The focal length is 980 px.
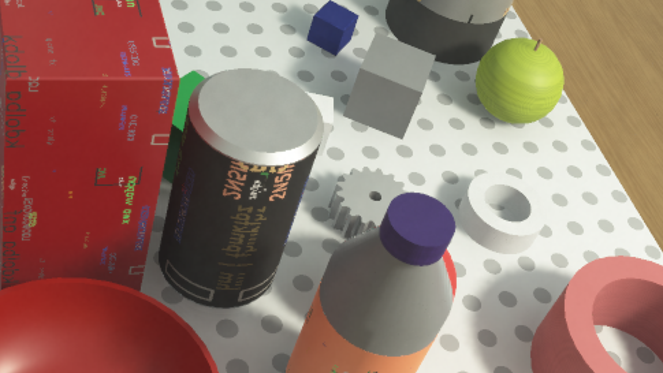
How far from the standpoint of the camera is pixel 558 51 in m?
2.16

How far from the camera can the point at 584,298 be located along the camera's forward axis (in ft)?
1.78

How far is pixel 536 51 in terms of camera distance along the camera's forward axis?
2.219ft

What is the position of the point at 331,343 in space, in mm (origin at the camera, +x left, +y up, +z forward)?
(0, -71, 441)

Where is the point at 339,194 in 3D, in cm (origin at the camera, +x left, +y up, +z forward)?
(-0.5, -0.5, 58.6)

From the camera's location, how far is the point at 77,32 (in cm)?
41.5

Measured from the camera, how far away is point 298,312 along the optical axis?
54.7 centimetres

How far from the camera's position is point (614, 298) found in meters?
0.58

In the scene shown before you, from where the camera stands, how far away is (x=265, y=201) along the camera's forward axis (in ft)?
1.54

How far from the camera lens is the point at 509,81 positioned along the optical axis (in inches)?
26.34

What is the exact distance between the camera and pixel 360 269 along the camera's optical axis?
42.2 cm
